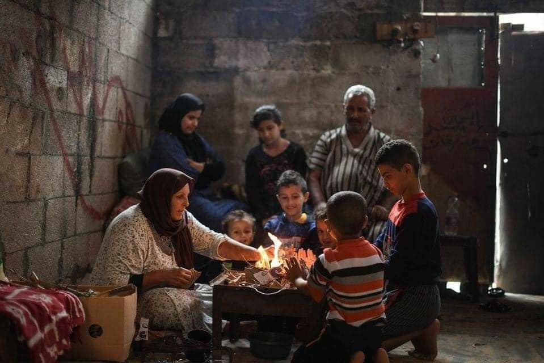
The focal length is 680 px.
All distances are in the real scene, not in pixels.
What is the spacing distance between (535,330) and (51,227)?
3988 mm

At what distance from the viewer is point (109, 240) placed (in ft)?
15.1

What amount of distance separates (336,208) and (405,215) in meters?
0.75

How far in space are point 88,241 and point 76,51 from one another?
5.32 feet

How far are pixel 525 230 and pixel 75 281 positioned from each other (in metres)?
4.92

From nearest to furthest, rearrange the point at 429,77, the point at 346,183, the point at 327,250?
the point at 327,250, the point at 346,183, the point at 429,77

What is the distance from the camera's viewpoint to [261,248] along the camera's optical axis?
4859mm

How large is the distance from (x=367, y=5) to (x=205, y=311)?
14.1ft

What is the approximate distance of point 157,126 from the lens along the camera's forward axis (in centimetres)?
778

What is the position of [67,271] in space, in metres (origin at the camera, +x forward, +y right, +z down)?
(5.51, -1.64, 0.72)

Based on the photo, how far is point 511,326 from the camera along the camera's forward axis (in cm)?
582

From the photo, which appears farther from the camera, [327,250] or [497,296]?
[497,296]

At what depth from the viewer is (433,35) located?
24.7ft

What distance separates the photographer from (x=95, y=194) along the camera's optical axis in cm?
603

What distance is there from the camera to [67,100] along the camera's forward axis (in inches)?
209

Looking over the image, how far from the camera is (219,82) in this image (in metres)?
7.72

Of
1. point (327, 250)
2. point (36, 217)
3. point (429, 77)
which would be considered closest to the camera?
point (327, 250)

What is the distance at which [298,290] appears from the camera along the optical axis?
14.1 ft

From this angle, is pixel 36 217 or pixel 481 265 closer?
pixel 36 217

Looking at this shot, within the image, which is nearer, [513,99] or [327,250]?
[327,250]

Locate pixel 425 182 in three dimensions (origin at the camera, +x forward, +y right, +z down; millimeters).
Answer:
(7715, 1733, 10)

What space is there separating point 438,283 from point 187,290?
3.68m

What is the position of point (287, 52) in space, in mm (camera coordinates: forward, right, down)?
(7668, 178, -1446)
